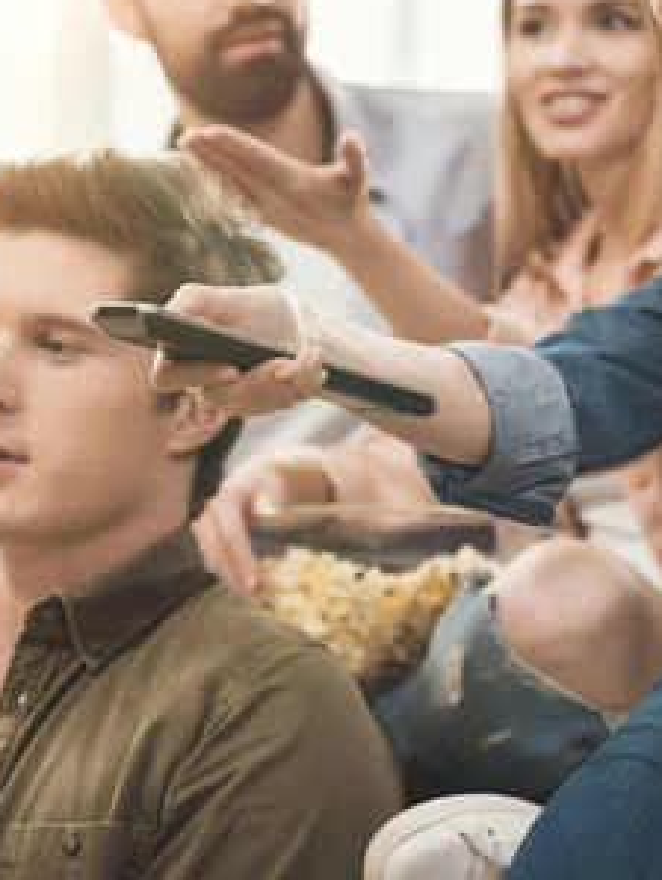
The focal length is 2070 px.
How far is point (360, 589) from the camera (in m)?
1.82
